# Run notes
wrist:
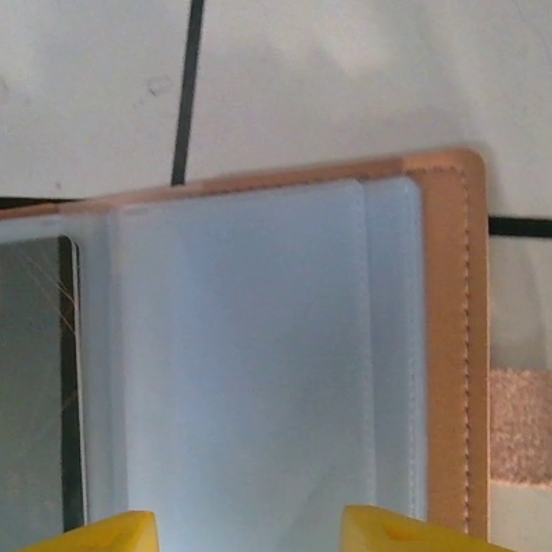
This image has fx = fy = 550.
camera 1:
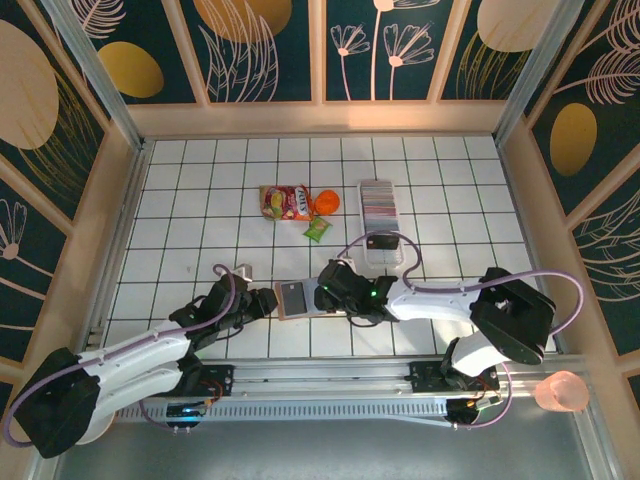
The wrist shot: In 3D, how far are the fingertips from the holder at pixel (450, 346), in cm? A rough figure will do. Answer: 5
